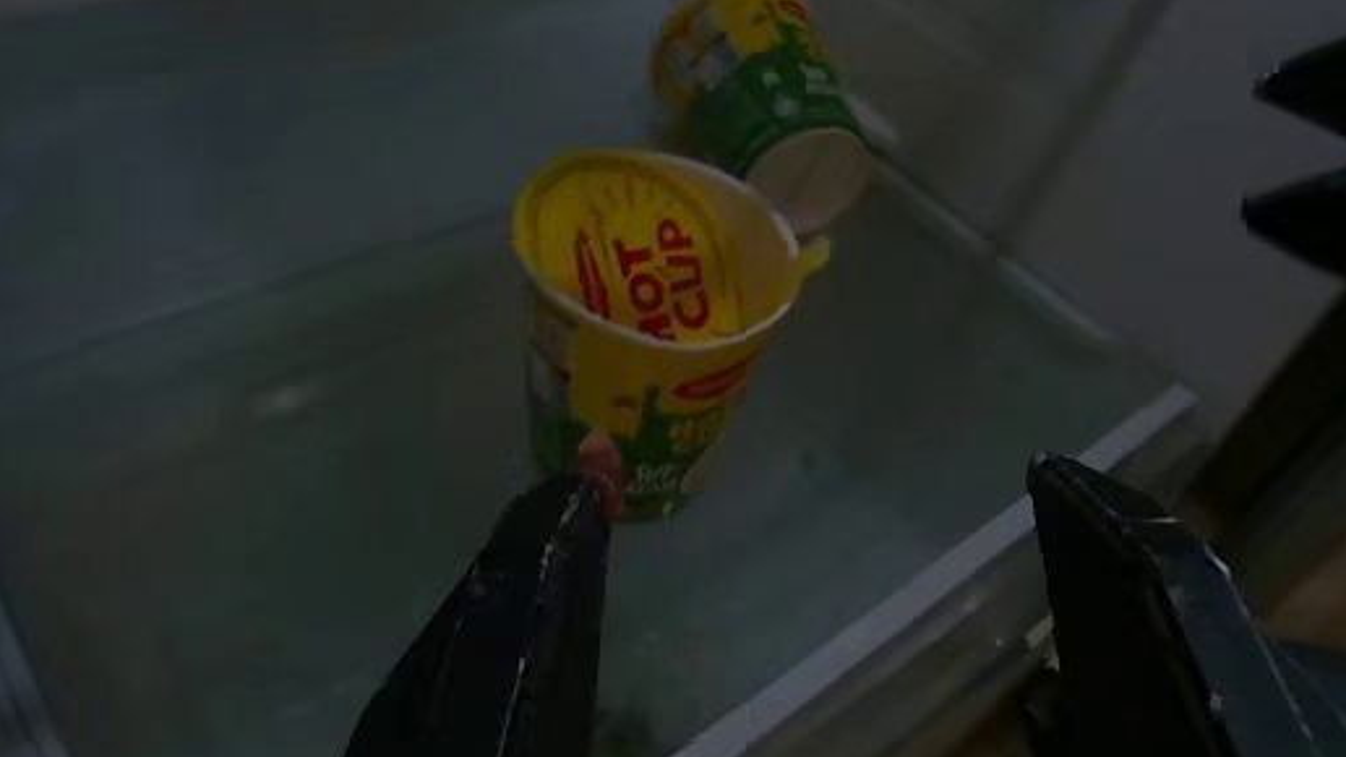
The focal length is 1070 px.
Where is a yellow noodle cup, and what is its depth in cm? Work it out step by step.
Location: (669, 272)
Edges: (516, 252), (744, 385)
Span in pixels = √((744 - 516)² + (385 - 252)²) = 264 px
True span ≈ 6.6 cm
Depth = focal length · true span / span in pixels = 1070 · 6.6 / 264 = 26.8 cm
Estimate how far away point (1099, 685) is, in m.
0.087
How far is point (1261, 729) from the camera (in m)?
0.069
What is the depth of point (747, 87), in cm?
39.3
